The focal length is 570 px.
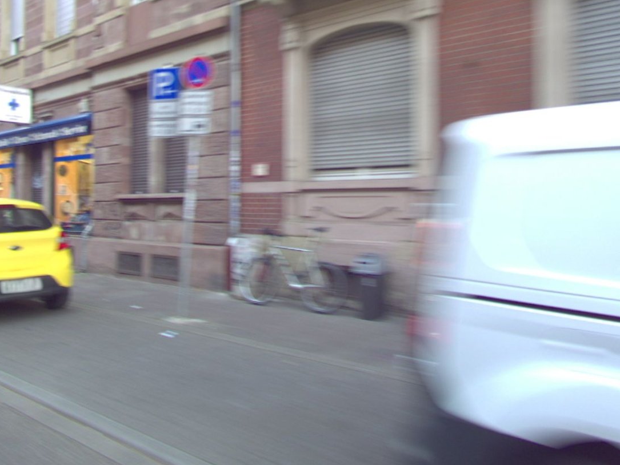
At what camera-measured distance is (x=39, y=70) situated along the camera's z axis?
12.9 meters

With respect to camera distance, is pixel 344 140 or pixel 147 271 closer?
pixel 344 140

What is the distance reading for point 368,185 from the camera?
726cm

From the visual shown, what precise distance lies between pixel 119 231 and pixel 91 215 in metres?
0.99

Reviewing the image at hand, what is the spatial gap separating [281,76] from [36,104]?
7678 millimetres

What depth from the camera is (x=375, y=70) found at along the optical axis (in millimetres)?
7437

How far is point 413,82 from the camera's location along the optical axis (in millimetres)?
7050

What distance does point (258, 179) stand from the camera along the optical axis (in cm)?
853

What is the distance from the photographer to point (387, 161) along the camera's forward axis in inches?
289

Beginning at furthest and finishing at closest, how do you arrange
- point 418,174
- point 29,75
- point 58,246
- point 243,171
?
point 29,75 > point 243,171 > point 58,246 > point 418,174

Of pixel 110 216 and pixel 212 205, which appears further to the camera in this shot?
pixel 110 216

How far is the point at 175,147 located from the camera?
9.84 m

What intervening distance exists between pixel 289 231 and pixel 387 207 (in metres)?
1.60

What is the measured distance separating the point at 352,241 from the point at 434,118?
1.84m

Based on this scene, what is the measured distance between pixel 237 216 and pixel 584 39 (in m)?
5.16

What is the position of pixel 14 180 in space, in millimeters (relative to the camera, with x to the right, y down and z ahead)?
(-7275, -1236, 13683)

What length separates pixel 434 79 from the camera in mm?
6687

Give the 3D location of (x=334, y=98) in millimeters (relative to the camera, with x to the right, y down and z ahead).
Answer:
(344, -1802, 7822)

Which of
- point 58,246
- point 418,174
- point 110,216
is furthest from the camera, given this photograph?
point 110,216

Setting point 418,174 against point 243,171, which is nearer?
point 418,174

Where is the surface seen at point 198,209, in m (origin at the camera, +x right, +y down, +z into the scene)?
(-1.81, -0.37, 9.17)

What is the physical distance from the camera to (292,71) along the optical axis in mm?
7977

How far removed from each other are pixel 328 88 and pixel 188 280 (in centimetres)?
376
